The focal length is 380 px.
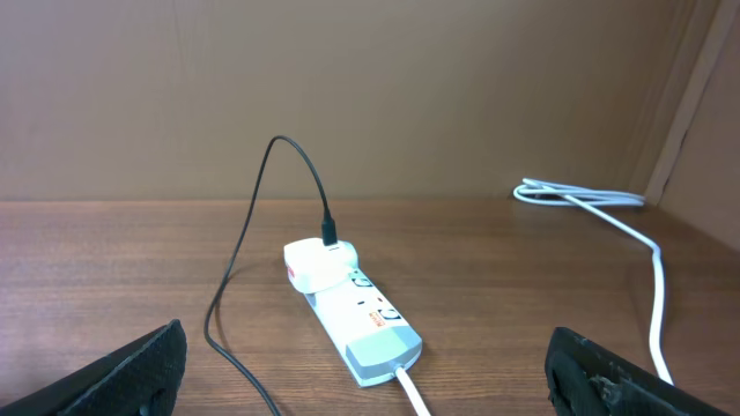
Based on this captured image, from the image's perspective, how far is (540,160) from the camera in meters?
0.655

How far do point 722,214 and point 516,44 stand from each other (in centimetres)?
39.9

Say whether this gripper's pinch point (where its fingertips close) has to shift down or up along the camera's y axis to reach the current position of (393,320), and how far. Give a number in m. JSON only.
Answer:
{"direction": "down", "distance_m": 0.070}

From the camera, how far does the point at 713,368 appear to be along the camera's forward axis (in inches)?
13.04

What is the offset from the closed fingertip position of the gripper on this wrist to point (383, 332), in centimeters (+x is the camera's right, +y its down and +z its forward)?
(1.5, 7.5, 23.2)

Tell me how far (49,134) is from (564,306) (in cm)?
76.5

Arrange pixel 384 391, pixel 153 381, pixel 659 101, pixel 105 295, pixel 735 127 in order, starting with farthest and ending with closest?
pixel 659 101 → pixel 735 127 → pixel 105 295 → pixel 384 391 → pixel 153 381

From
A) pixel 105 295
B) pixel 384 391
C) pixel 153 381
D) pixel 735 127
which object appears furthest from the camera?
pixel 735 127

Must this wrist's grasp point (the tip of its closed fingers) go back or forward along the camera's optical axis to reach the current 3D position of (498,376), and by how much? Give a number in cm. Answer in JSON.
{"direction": "forward", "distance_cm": 22.2}

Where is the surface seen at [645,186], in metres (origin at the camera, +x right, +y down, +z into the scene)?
(0.520, -0.037, 0.691)

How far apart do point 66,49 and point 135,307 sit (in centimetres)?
41.0

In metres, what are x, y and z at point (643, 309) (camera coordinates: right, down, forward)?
(0.300, 0.111, 0.401)

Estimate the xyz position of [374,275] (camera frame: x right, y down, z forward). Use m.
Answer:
(0.009, 0.082, 0.446)

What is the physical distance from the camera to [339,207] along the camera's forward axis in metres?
0.620

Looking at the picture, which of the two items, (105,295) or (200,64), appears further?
(200,64)

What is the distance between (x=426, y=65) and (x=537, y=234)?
0.998 feet

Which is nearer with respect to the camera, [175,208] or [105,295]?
[105,295]

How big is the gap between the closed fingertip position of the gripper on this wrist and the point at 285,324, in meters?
0.296

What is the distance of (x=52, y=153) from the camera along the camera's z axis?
1.947 ft

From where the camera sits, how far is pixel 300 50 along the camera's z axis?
21.74 inches

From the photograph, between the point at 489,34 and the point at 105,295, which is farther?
the point at 489,34

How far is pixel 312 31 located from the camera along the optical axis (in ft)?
1.779

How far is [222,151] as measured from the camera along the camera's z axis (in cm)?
61.2

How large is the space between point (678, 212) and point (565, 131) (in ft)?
0.773

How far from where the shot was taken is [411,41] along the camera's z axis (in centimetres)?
55.7

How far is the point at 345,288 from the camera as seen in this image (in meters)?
0.375

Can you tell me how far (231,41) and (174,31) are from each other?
0.264 feet
